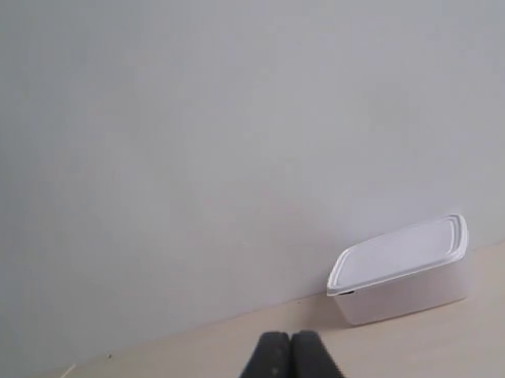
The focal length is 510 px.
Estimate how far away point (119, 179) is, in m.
0.798
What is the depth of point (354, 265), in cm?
68.1
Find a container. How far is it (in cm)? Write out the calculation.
Position in the image: (403, 272)
Opposite edges: (326, 291), (466, 254)
Apparent size = √((466 − 326)² + (291 − 254)²) = 145 px
True size ≈ 17.3 cm
Distance from the camera = focal length × true size ÷ apparent size = 510 × 17.3 ÷ 145 = 60.8 cm
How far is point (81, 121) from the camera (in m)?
0.766
